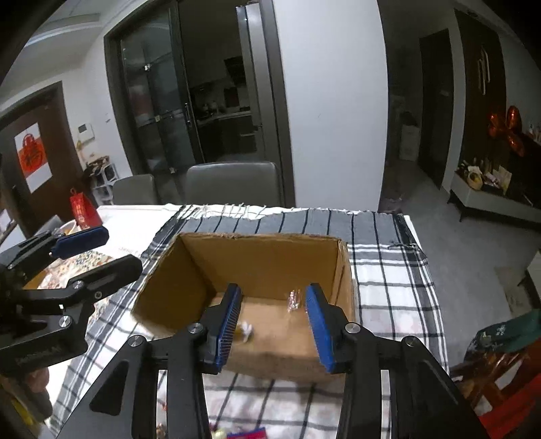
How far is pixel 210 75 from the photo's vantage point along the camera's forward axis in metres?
2.733

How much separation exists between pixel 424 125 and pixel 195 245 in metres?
3.431

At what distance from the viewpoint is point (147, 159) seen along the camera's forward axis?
5.536 ft

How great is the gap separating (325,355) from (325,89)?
1.258m

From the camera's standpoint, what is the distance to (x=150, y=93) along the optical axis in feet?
4.054

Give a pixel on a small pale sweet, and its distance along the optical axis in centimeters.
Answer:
(245, 329), 31.5 centimeters

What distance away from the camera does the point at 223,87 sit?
294.3 cm

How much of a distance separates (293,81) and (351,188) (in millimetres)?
787

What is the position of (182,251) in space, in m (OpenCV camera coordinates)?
(-0.138, 0.028, 0.295)

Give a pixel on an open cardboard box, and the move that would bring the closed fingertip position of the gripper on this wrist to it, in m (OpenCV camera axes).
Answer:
[257, 256], offset (-0.024, -0.003, 0.161)

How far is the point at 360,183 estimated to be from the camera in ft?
4.172

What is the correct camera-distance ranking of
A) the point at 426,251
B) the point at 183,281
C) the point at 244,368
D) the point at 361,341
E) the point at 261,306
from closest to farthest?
the point at 361,341 → the point at 244,368 → the point at 183,281 → the point at 261,306 → the point at 426,251

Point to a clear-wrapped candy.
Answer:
(293,299)

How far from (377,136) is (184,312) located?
4.200 ft

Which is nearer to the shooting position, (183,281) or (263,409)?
(263,409)

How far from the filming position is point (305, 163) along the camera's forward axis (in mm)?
1291

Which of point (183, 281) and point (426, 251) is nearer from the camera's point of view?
point (183, 281)

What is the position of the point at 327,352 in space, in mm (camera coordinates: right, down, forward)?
(21, 47, 71)

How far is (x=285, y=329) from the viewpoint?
0.309m

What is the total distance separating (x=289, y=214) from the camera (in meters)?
0.571

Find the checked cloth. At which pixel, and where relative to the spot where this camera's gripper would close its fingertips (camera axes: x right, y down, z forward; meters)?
[385, 270], offset (0.228, 0.041, 0.249)
